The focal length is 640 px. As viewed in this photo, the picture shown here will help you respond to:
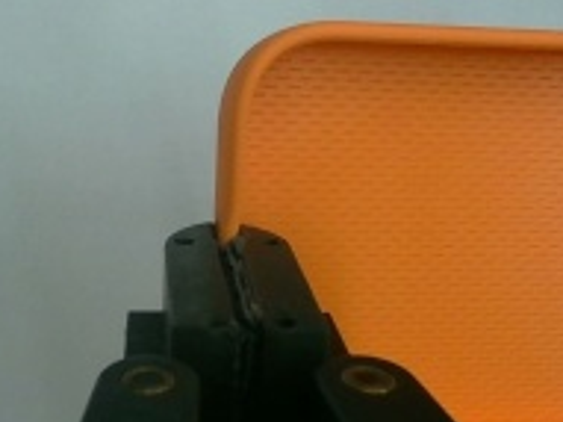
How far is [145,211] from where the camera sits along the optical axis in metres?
0.197

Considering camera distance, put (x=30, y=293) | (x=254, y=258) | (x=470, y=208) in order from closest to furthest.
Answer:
1. (x=254, y=258)
2. (x=470, y=208)
3. (x=30, y=293)

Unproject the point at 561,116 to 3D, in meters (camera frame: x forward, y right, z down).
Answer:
(0.103, 0.040, -0.014)

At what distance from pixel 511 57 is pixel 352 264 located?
36mm

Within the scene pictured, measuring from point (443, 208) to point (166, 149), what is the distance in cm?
12.2

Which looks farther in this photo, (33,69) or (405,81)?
(33,69)

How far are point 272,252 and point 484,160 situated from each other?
0.037 metres

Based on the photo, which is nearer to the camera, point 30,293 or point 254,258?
point 254,258

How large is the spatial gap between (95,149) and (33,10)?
0.046m

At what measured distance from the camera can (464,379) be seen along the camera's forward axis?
0.111 m

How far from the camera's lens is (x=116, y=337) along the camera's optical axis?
0.182m

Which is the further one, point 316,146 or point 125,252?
point 125,252

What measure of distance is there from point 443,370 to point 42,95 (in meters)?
0.137

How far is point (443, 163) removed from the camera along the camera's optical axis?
10.0 centimetres

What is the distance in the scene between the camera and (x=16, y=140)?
0.177 m

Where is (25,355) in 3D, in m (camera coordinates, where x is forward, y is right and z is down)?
(0.165, -0.070, 0.040)

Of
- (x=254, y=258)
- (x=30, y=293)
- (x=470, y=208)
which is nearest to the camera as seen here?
(x=254, y=258)

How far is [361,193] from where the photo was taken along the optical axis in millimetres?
98

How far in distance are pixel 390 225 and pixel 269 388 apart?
0.038 meters

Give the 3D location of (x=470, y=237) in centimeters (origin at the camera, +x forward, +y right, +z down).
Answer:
(10.4, 2.8, 0.4)

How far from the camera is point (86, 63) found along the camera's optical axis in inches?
7.69

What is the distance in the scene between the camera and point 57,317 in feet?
0.568

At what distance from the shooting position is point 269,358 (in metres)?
0.070
